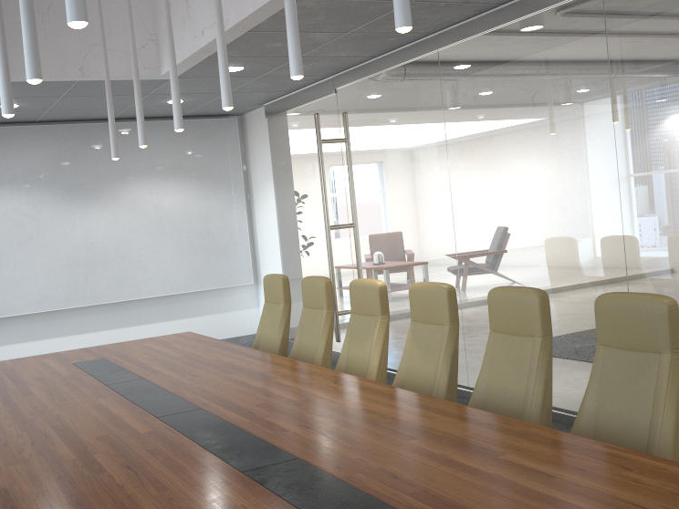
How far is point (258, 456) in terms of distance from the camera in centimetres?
349

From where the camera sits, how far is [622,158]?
236 inches

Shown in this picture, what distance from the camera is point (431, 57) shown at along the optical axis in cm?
782

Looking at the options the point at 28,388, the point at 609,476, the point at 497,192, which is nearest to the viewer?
the point at 609,476

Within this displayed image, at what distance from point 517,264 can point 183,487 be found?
4556mm

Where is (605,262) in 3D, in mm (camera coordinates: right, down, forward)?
(2000, 57, 6238)

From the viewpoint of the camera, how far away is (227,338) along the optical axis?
12.0 m

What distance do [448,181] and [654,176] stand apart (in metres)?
2.34

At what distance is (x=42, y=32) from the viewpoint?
301 inches

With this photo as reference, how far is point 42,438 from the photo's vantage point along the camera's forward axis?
162 inches

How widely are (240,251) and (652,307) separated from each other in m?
8.65

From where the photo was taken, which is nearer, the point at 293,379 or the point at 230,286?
the point at 293,379

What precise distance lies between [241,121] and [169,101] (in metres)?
2.20

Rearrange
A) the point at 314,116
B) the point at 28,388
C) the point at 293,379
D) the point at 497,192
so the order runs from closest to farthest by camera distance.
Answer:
the point at 293,379 → the point at 28,388 → the point at 497,192 → the point at 314,116

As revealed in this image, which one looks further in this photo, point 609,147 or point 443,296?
point 609,147

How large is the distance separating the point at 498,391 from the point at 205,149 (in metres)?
7.93

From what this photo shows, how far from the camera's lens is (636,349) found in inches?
150

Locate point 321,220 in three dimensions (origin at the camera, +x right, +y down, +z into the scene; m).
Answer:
(-0.23, -0.43, 10.13)

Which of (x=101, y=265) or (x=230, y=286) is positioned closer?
(x=101, y=265)

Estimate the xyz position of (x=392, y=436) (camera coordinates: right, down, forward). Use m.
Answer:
(0.23, 0.81, 3.63)

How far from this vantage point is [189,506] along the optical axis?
9.63 feet

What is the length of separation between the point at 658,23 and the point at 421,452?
3742 mm

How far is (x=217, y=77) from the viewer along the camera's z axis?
28.7 feet
